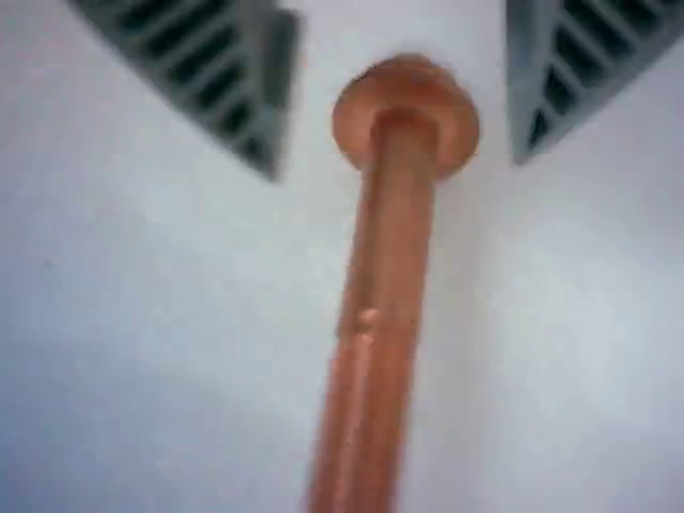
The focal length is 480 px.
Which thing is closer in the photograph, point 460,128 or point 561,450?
point 460,128

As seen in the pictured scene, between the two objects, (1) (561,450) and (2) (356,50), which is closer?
(2) (356,50)

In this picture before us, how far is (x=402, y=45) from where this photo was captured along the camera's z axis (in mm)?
124

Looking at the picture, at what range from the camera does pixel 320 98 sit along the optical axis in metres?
0.129

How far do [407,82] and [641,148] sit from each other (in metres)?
0.068

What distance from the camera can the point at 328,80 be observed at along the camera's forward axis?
127 millimetres

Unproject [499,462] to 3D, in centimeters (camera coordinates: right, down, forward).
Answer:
(6.5, 8.1, 18.8)

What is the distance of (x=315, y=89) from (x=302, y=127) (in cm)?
1.1

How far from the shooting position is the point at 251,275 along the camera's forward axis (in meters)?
0.153

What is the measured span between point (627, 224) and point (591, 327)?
0.037 metres

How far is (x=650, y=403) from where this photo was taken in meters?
0.174

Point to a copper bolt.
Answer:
(390,300)

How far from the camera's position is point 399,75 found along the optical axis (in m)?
0.123

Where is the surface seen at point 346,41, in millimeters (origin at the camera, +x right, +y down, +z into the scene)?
(4, -53, 123)

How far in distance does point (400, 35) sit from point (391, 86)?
0.041ft

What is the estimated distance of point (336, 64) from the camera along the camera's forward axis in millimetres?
126

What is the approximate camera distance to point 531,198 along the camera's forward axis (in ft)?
0.463
